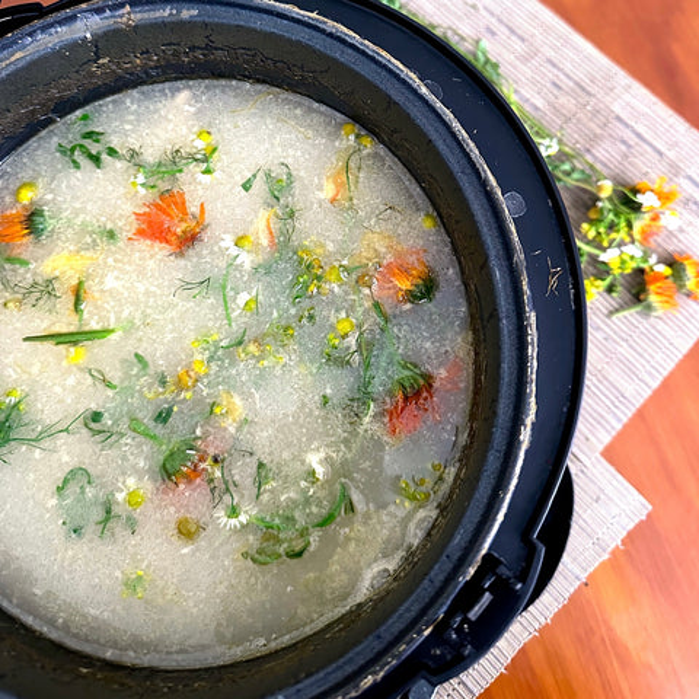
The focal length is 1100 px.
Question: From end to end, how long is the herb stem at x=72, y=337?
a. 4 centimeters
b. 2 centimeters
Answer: a

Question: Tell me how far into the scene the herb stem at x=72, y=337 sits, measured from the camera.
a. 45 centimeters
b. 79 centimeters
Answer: a

